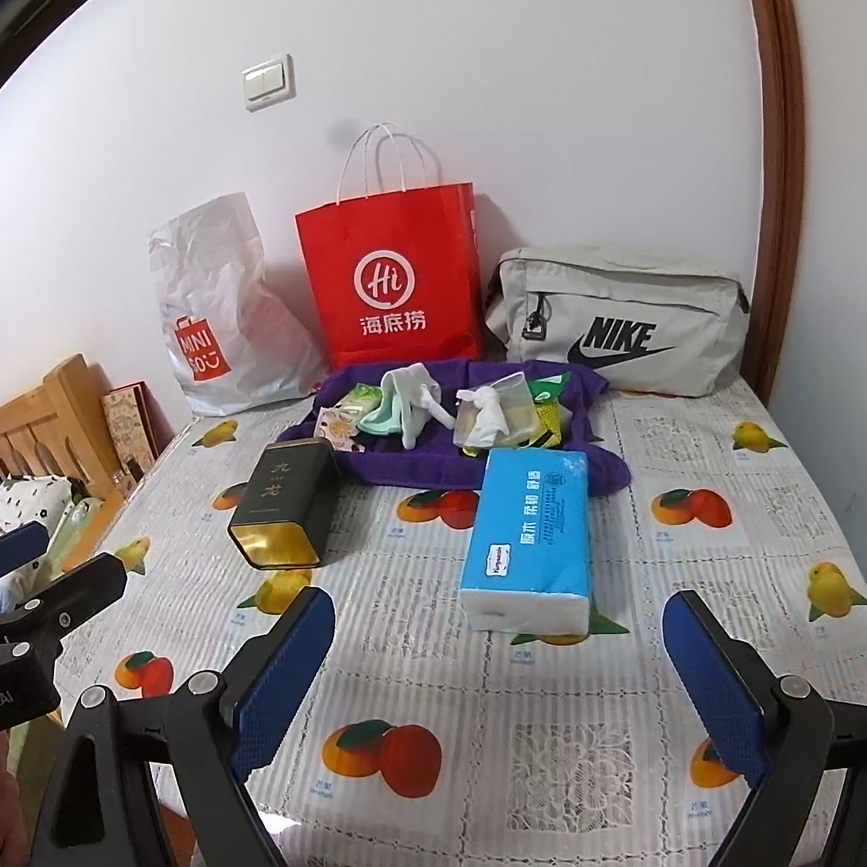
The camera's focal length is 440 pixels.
- Would placing the blue tissue pack located at (524, 580) require less free space than placing the white plastic bag located at (239, 349)?
- yes
- If the white plastic bag located at (239, 349) must end up exactly halfway across the photo, which way does it travel, left or right?
- right
- With the blue tissue pack located at (524, 580) in the right hand and the white plastic bag located at (239, 349) in the left, each pinched across its width, which hand has the larger gap between its fingers, left arm or right arm?
- left arm
